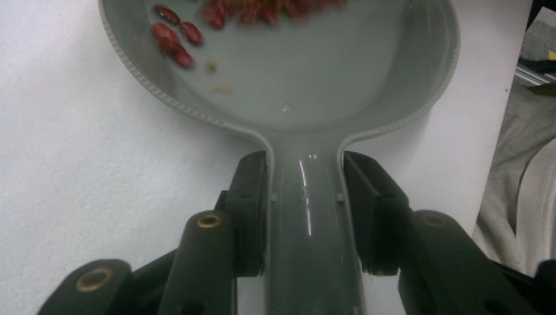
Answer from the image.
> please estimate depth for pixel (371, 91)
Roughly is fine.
approx. 16 cm
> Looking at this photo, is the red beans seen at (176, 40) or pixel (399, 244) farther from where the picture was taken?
the red beans seen at (176, 40)
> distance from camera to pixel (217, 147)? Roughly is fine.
approx. 13 cm
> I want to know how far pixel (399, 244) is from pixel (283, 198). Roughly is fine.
approx. 3 cm
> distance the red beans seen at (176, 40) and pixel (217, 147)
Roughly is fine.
approx. 6 cm
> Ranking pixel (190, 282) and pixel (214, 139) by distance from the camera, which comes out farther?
pixel (214, 139)
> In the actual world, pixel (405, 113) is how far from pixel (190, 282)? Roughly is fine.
approx. 10 cm
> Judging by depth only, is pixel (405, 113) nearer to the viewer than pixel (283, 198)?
no
